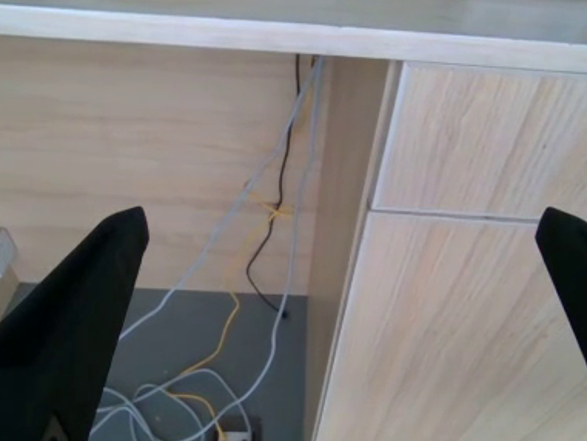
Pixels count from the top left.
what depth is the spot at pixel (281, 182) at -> About 1.117 metres.
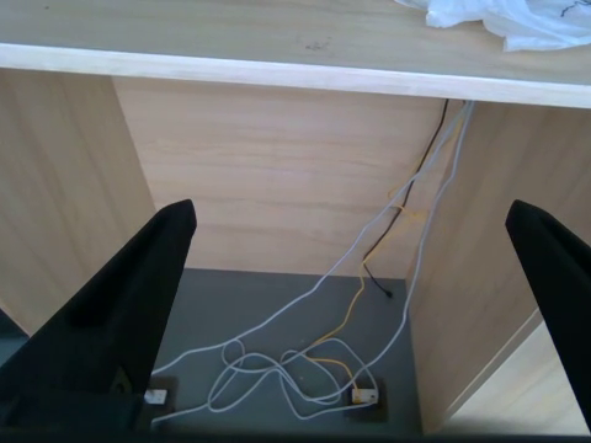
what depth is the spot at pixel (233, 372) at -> About 1.204 metres.
